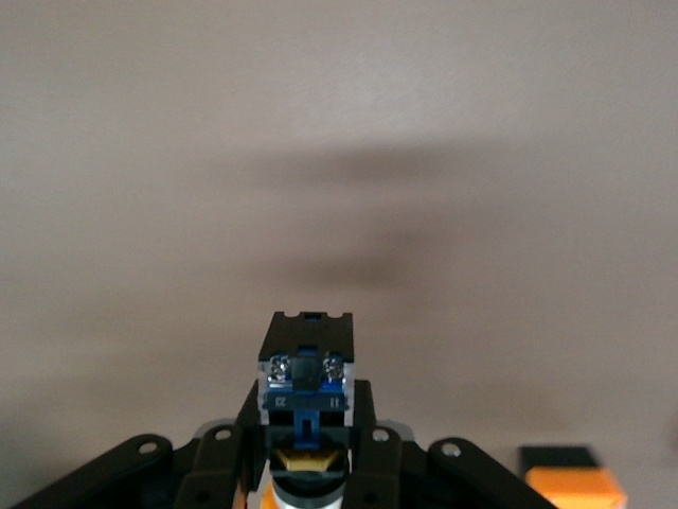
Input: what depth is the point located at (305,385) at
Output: ~12.3cm
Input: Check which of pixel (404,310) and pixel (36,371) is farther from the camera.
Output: pixel (36,371)
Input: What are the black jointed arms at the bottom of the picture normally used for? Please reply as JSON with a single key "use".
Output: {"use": "gripping and holding objects"}
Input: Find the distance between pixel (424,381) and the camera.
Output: ~41.5cm
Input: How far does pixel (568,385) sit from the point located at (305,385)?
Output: ~37.5cm
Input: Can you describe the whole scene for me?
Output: The view is mostly a plain, greyish-beige surface with some soft, blurry shadows on it. At the bottom are black mechanical arms with round metal fasteners, and between them a black, blue and clear component with metal screws. In the bottom right corner there is a part that is orange with a black end.
